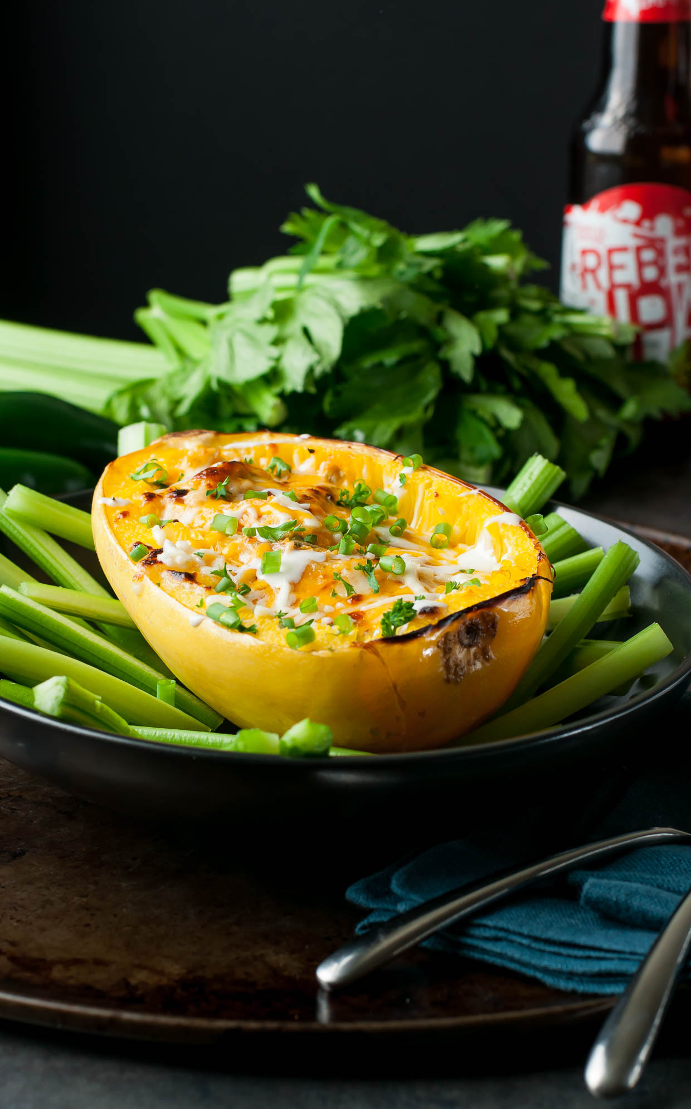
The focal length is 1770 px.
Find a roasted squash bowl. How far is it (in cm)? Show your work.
Pixel: (323, 584)
Opposite edges: (93, 513), (536, 650)
Size in the image = sqrt((536 - 93)^2 + (650 - 513)^2) = 464 px
Actual size: about 16.2 cm
Depth = focal length * actual size / size in the image = 1770 * 16.2 / 464 = 61.8 cm
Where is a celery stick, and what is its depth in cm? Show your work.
Pixel: (578, 688)
Opposite edges: (456, 743), (667, 639)
Size in the image = sqrt((667 - 456)^2 + (743 - 639)^2) = 235 px
Actual size: about 8.6 cm
Depth = focal length * actual size / size in the image = 1770 * 8.6 / 235 = 64.8 cm
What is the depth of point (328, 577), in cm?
62.1
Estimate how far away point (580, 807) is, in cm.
62.3
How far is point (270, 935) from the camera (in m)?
0.57
